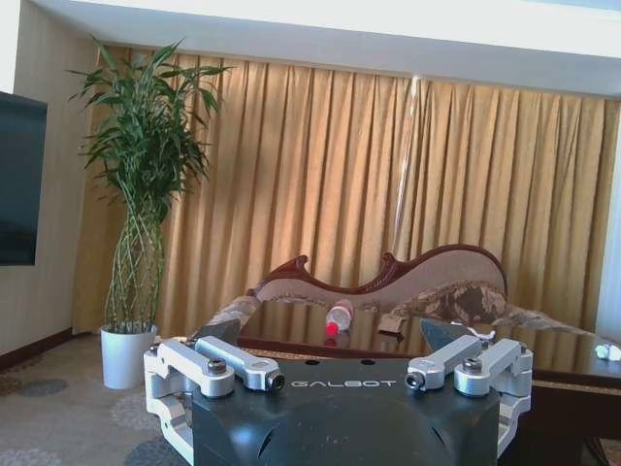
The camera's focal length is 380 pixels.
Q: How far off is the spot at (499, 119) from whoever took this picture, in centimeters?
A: 310.1
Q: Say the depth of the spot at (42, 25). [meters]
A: 2.435
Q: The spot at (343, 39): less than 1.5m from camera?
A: No.
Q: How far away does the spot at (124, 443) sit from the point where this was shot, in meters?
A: 1.789
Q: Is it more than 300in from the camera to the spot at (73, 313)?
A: No.
